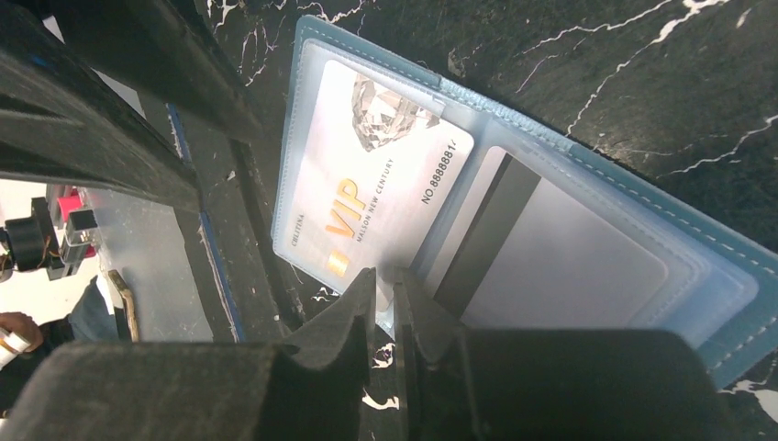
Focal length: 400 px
(1) Euclidean distance to the gripper's fingertips: which is smaller, that of the credit card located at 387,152 or that of the card holder located at 711,268? Name the object.
A) the credit card B) the card holder
Solution: A
(2) Imagine someone sliding the dark strip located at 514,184 over to the credit card. Right or left, in the image?
A) right B) left
Solution: B
(3) Judging by the image, which way, down or up, should the dark strip go to reach the card holder located at 711,268?
A) up B) down
Solution: B
